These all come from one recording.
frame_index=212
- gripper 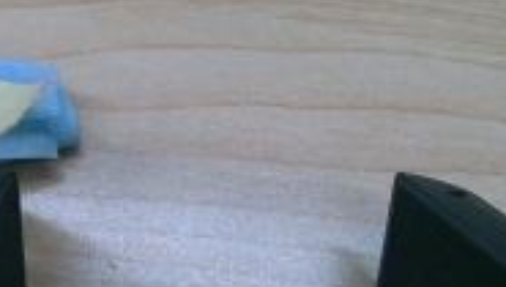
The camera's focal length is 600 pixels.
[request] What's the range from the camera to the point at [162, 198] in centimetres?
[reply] around 11.2 cm
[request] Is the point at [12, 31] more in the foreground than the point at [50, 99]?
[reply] no
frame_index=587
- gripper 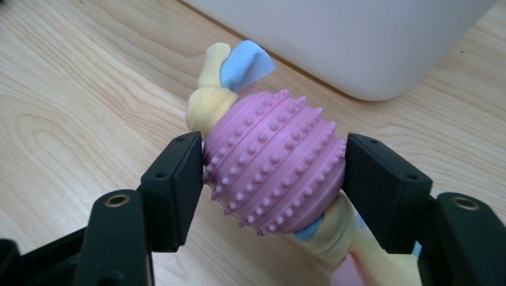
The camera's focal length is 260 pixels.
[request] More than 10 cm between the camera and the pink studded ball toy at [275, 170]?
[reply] no
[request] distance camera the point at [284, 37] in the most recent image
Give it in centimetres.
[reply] around 17.5 cm
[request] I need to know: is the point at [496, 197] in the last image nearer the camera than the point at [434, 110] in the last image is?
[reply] yes
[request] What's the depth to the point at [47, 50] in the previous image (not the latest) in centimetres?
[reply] around 12.8 cm
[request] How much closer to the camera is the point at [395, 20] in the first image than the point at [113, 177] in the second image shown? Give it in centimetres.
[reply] 2.6 cm
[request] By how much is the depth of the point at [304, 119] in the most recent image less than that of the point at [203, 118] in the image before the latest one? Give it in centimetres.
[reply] 3.2 cm
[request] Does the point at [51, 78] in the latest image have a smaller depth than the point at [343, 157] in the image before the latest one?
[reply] no
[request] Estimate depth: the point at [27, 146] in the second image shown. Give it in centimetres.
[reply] around 18.3 cm
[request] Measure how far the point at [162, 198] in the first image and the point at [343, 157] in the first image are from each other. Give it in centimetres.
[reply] around 3.7 cm
